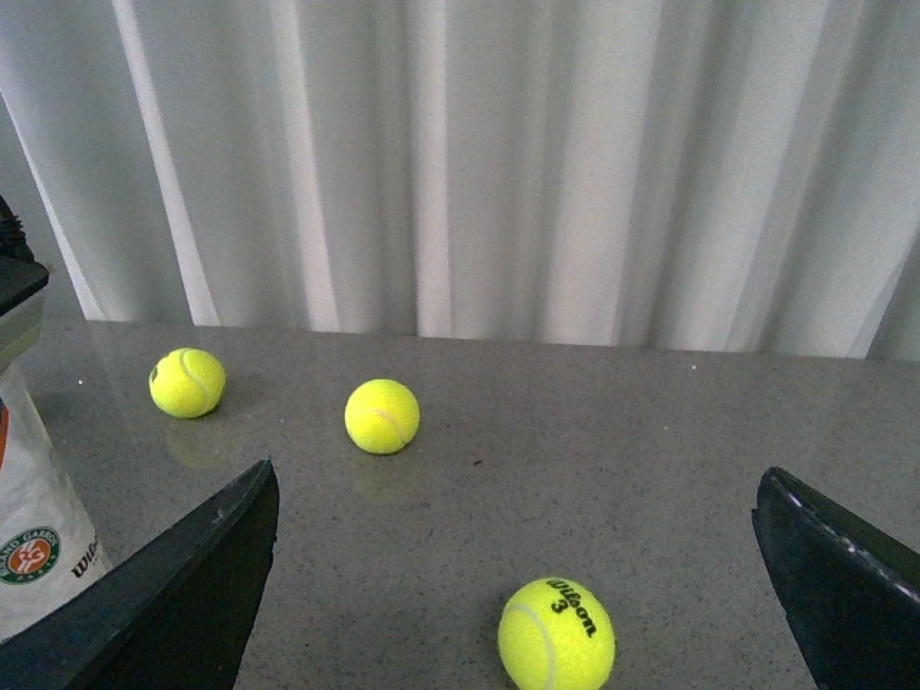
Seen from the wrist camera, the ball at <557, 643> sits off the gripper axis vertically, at 22.7 cm down.
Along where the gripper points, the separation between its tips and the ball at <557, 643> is 11.6 cm.
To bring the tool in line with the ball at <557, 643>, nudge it right.
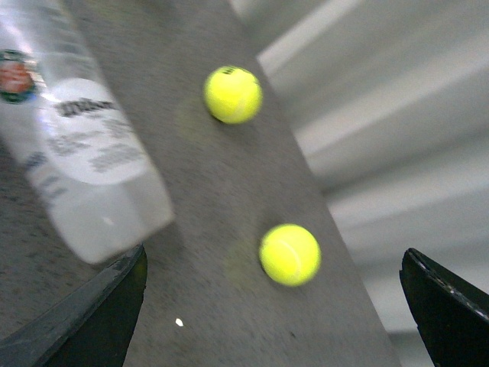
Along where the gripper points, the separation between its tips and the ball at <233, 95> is 28.8 cm.
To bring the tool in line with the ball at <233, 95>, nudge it left.
